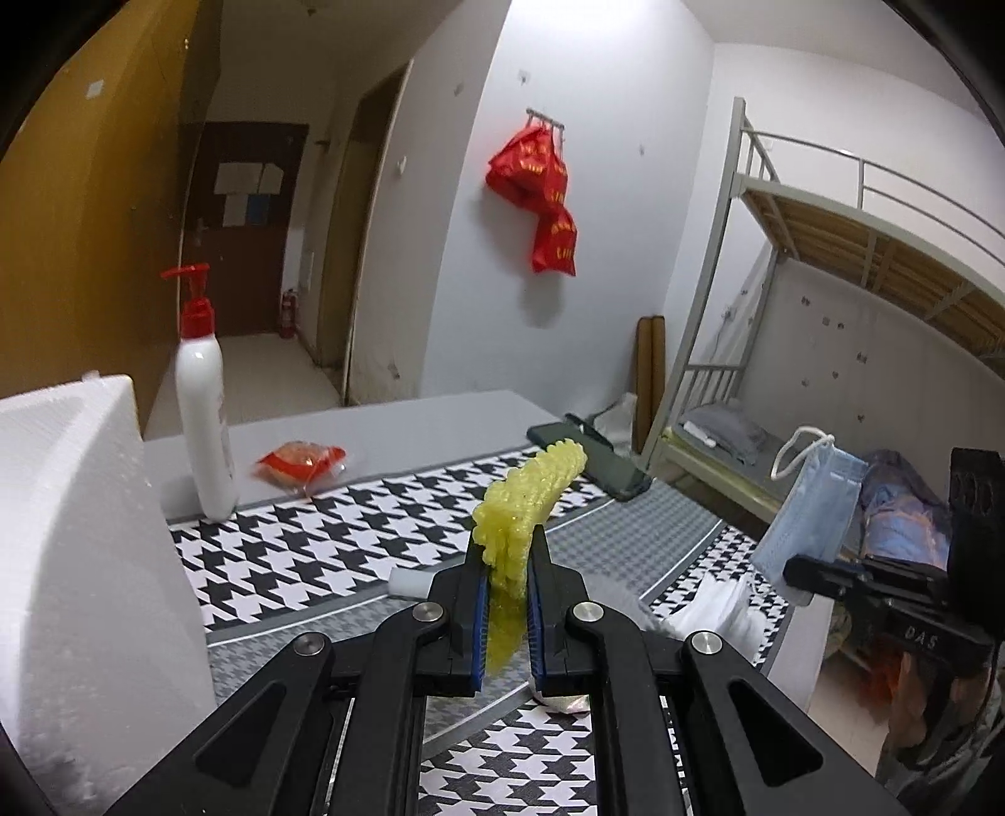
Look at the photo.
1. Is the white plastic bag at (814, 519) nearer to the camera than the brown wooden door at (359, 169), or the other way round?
white plastic bag
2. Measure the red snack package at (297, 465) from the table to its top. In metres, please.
0.026
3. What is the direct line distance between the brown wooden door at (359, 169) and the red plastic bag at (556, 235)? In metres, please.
1.643
